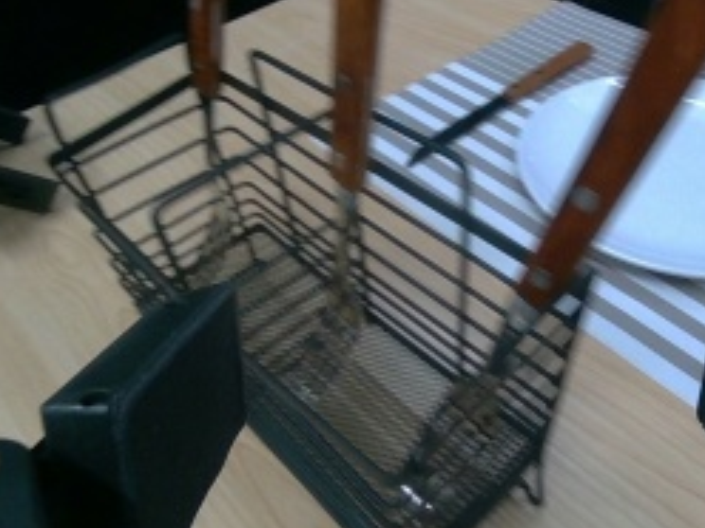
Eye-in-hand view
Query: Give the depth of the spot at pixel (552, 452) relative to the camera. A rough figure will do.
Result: 272mm
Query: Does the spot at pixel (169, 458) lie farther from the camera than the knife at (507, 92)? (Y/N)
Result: N
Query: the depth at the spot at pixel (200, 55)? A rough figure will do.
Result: 264mm
